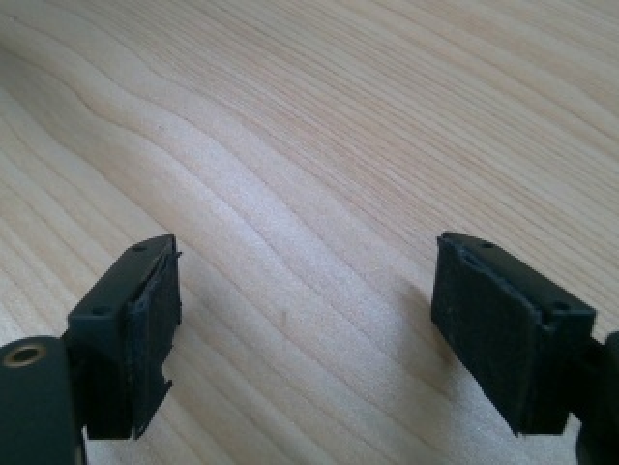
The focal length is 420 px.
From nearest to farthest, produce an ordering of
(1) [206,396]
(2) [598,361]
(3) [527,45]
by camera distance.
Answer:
(2) [598,361], (1) [206,396], (3) [527,45]

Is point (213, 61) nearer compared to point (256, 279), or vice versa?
point (256, 279)

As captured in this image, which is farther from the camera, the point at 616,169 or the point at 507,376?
the point at 616,169

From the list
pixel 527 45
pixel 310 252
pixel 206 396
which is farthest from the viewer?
pixel 527 45

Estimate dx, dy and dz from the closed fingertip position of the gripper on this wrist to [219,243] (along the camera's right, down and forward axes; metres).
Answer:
(-0.023, -0.004, 0.002)

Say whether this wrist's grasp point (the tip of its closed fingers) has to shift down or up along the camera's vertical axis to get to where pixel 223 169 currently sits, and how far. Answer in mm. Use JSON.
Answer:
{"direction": "up", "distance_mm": 26}

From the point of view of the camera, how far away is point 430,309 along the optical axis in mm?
110

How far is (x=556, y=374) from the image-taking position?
64mm

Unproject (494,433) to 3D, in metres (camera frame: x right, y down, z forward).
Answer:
(0.041, 0.044, 0.097)

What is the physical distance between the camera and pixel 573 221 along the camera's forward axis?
128 millimetres

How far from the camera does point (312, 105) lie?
0.474ft

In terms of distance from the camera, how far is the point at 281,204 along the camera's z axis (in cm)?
12.3

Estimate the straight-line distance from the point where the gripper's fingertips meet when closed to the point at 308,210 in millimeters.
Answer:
17

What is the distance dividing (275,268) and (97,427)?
0.195ft

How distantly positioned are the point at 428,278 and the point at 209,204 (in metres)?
0.064

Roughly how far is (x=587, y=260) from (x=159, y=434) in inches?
4.68

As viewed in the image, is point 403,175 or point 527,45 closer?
point 403,175

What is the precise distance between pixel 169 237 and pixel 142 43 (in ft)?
0.350

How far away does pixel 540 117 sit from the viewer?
0.149m

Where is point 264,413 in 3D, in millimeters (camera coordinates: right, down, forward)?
(-10, 41, 94)

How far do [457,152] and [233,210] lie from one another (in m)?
0.074

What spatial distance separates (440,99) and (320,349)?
0.321 feet

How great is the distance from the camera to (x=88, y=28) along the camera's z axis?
6.27 inches

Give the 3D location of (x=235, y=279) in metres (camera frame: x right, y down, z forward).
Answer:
(-0.020, 0.013, 0.110)

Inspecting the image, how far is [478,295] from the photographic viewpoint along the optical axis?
0.252ft

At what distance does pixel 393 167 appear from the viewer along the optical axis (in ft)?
0.437

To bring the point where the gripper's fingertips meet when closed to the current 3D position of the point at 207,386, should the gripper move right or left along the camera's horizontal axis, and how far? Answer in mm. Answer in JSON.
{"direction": "left", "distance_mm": 22}
